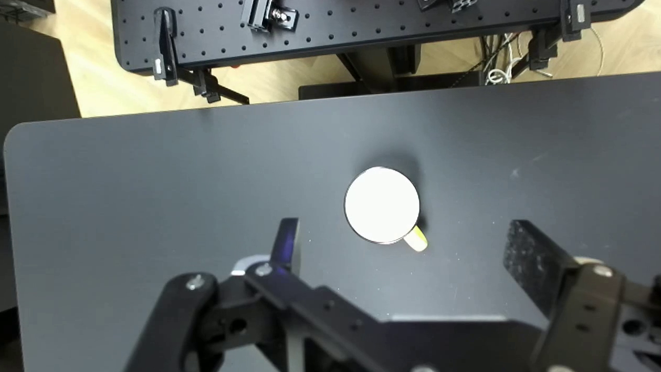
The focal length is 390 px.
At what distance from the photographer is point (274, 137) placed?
1.942 ft

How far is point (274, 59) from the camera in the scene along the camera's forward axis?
535mm

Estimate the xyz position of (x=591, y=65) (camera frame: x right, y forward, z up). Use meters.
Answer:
(0.781, 1.151, 0.359)

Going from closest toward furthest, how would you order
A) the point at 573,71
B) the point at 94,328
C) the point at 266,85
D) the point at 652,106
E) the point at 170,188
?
1. the point at 652,106
2. the point at 170,188
3. the point at 94,328
4. the point at 573,71
5. the point at 266,85

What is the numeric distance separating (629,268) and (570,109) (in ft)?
0.726

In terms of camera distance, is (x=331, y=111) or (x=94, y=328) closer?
(x=331, y=111)

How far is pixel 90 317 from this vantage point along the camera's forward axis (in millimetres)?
688

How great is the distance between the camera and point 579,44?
115.5 cm

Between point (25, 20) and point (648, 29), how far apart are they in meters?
2.315

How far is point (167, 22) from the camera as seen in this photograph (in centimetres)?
53.0

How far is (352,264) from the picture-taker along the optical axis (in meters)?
0.578

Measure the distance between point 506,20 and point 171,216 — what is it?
56.1 cm

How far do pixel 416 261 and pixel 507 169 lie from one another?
17.9cm

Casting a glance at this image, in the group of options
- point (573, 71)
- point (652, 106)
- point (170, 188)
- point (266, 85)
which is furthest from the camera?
point (266, 85)

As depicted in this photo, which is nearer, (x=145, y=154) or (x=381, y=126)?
(x=381, y=126)

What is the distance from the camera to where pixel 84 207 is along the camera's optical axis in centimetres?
67.7

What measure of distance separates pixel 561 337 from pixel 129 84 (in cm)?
179.8

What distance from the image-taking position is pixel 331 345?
0.082 meters

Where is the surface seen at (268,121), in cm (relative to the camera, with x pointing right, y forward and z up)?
(-9.6, 59.3, 9.9)

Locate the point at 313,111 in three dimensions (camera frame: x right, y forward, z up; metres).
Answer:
(-0.026, 0.576, 0.112)

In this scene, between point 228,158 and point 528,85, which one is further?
point 228,158

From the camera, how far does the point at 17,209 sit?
712mm

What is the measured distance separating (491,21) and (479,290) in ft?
1.158
